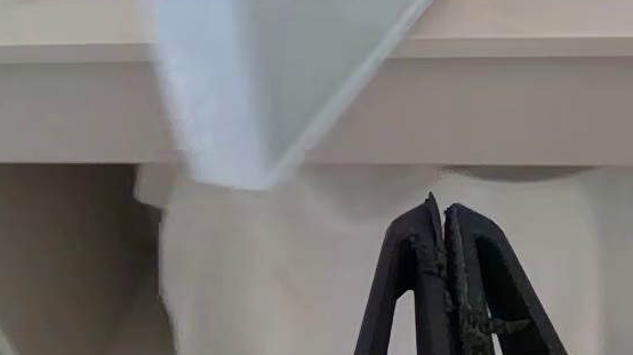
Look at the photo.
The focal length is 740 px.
i need the depth for the point at (110, 204)
(Unit: meters) -> around 0.978 m
What depth would a depth sensor at the camera report for the point at (96, 220) in meters? -> around 0.945 m
Which object lies further away from the lens, the point at (135, 106) or the point at (259, 129)? -> the point at (135, 106)
Work out how far the point at (370, 63) is from the camera's viewpoint. (Unit: meters) -> around 0.414 m
How far is the point at (529, 10) from me, looking through this camera in meters? -> around 0.502 m
What distance is the point at (398, 46) from the camera at in meters? -> around 0.489 m
How far is the point at (398, 46) located from the point at (96, 220) in meters? -> around 0.576 m
